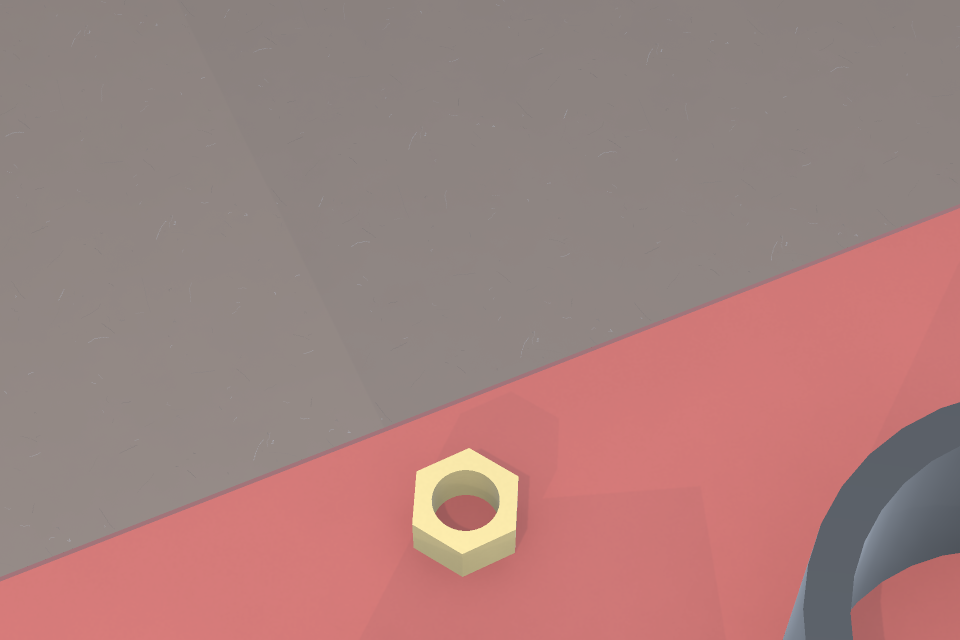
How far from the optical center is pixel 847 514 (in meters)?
0.324

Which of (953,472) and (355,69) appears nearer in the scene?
(953,472)

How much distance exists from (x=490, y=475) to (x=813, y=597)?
76mm

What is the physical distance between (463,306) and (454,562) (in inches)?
42.66

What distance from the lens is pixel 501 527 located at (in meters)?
0.364

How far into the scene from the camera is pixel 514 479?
0.370 metres

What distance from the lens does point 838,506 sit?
1.064 feet

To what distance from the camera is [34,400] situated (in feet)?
4.612

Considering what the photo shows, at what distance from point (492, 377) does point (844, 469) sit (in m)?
1.036

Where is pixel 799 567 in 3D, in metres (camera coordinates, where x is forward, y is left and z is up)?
(0.371, -0.060, -0.047)

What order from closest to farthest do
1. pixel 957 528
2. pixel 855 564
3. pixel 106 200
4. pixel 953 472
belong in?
pixel 855 564 → pixel 953 472 → pixel 957 528 → pixel 106 200

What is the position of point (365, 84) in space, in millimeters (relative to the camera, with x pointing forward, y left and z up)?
(1560, 91, 187)

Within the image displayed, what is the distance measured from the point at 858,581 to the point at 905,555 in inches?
0.66

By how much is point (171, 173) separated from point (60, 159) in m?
0.088

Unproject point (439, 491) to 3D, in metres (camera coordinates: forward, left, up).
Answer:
(0.373, 0.008, -0.032)

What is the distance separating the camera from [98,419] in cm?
139.8

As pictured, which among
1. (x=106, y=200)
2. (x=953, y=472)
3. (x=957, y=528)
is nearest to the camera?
(x=953, y=472)

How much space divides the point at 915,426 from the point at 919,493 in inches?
0.55

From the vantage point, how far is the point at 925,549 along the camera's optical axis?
36.7 centimetres

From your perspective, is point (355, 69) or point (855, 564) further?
point (355, 69)

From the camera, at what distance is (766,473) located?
1.253ft

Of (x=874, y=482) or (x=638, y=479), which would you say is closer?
(x=874, y=482)

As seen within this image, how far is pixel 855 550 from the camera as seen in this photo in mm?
320
